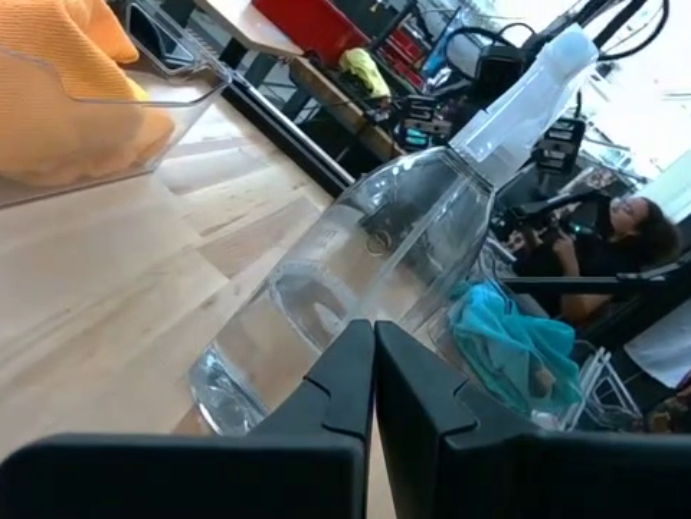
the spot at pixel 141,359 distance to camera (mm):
268
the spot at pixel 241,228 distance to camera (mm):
463
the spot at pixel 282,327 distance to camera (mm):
246
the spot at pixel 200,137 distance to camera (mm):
559
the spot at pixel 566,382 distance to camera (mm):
568
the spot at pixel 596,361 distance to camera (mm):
683
